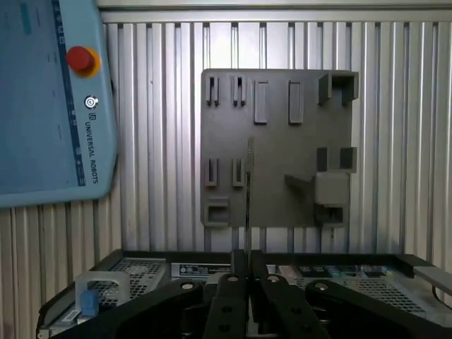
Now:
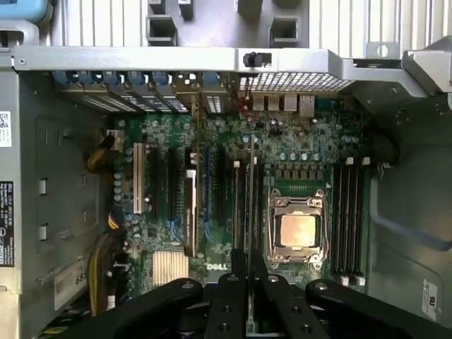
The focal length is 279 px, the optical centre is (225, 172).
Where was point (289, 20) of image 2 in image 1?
[336, 207]
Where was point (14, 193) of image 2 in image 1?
out of view
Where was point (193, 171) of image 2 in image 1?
out of view
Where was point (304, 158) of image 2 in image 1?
hidden
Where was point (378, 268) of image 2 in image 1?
out of view
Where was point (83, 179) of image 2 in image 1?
out of view
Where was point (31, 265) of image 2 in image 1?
out of view
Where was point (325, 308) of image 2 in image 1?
on the gripper
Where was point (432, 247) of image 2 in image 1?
out of view
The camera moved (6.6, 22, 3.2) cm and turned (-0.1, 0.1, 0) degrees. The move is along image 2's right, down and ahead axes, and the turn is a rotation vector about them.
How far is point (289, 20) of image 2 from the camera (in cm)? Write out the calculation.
Same point in image 1: (336, 207)
Lens distortion: small
Corrected for the turn = (336, 207) rotated by (0.1, -0.1, 0) degrees = (335, 206)
Disparity in y = 206 - 20 = 186 px
Pixels from centre = 206 - 172 = 34 px
Depth = (focal length × move down - pixels from centre × move ahead) / disparity = (279 × 22 - 34 × 3.2) / 186 = (6138 - 108.8) / 186 = 6029.2 / 186 = 32.4 cm
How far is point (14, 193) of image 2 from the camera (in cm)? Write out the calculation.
Same point in image 1: out of view, so can't triangulate
Depth ≈ 20.3 cm
